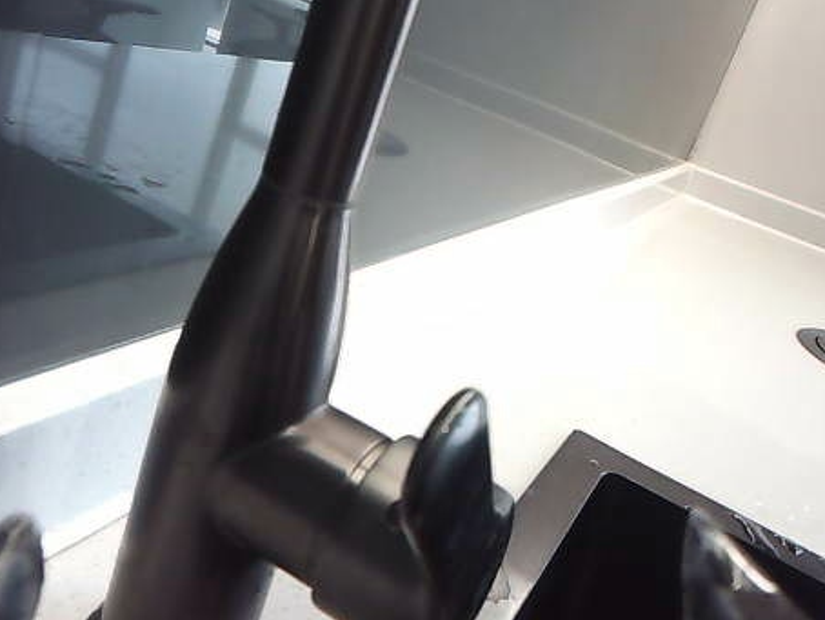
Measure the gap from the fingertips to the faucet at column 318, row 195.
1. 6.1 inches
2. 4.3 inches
2
